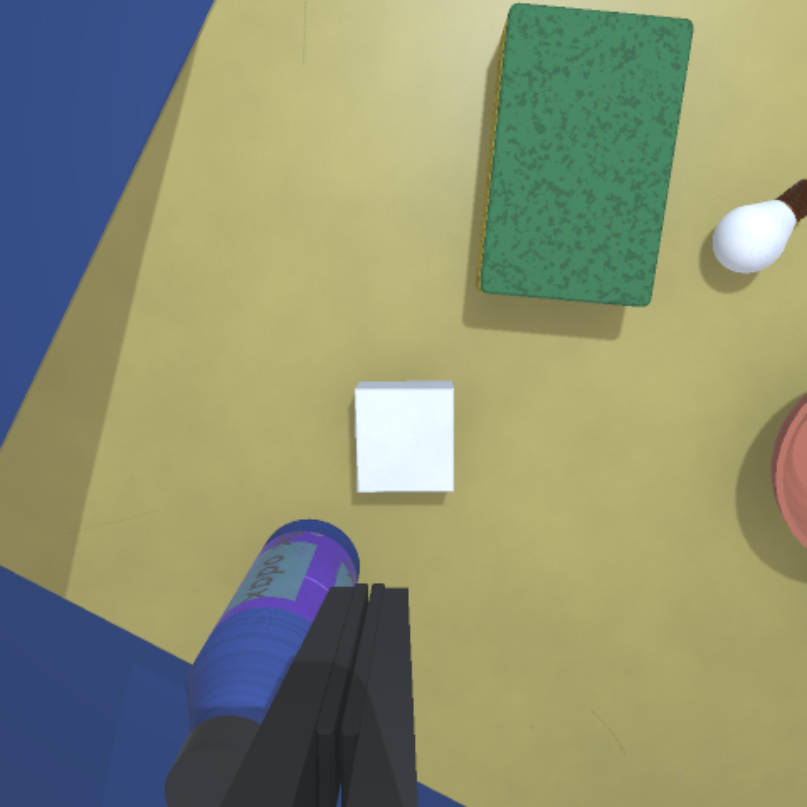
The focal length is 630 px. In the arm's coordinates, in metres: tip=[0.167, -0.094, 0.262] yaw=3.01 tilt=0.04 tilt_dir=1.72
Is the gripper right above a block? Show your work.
Block: pixel (404, 436)
Where the gripper would land: (404, 407)
Offset right in the picture ≈ 0.000 m
Offset up in the picture ≈ -0.012 m
Picture right, in the arm's axes = (cos(yaw), sin(yaw)) = (cos(3.01), sin(3.01)) = (-0.991, 0.131)
Picture up, in the arm's axes = (-sin(yaw), cos(yaw)) = (-0.131, -0.991)
Move = offset right × picture right + offset up × picture up = 0.000 × (-0.991, 0.131) + (-0.012) × (-0.131, -0.991) = (0.002, 0.012) m
Goal = tip + move = (0.167, -0.094) + (0.002, 0.012) = (0.169, -0.082) m
Distance to move = √(0.002² + 0.012²) = 0.012 m
Lined up (within 0.02 m)? 0.012 < 0.02, so yes
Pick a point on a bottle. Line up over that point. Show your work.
Bottle: pixel (254, 654)
Where the gripper would land: (404, 407)
Offset right in the picture ≈ -0.046 m
Offset up in the picture ≈ -0.065 m
Picture right, in the arm's axes = (cos(yaw), sin(yaw)) = (cos(3.01), sin(3.01)) = (-0.991, 0.131)
Picture up, in the arm's axes = (-sin(yaw), cos(yaw)) = (-0.131, -0.991)
Move = offset right × picture right + offset up × picture up = -0.046 × (-0.991, 0.131) + (-0.065) × (-0.131, -0.991) = (0.054, 0.058) m
Goal = tip + move = (0.167, -0.094) + (0.054, 0.058) = (0.221, -0.036) m
Distance to move = √(0.054² + 0.058²) = 0.079 m
Lined up already (within 0.02 m)? 0.079 ≥ 0.02, so no
